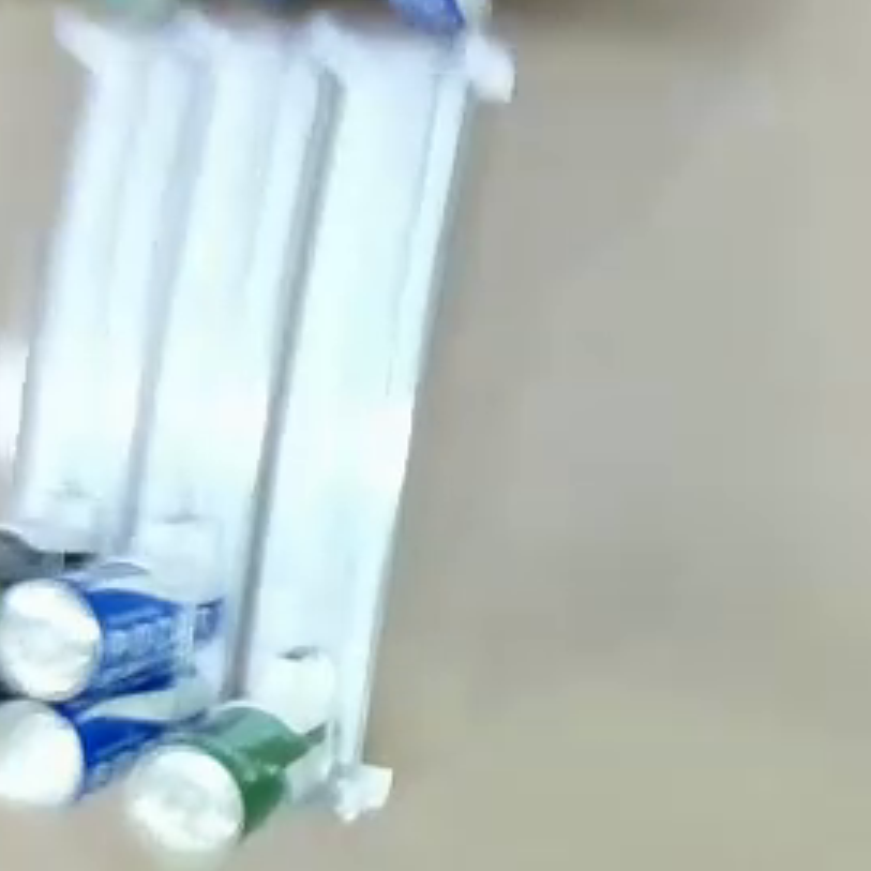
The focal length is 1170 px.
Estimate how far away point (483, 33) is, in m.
0.541
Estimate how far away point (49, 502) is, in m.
0.593
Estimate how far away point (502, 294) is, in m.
0.553
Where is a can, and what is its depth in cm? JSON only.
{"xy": [101, 631], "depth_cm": 45.7}
